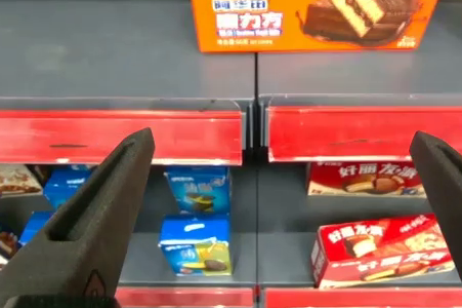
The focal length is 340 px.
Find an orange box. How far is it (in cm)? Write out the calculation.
Position in the image: (267, 7)
Edge pixels: (194, 9), (432, 9)
Size in the image = 432 - 194 = 238 px
True size ~ 17.7 cm
Depth = focal length * true size / size in the image = 340 * 17.7 / 238 = 25.3 cm
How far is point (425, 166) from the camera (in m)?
0.113
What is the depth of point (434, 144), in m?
0.111
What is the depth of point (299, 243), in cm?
60.4
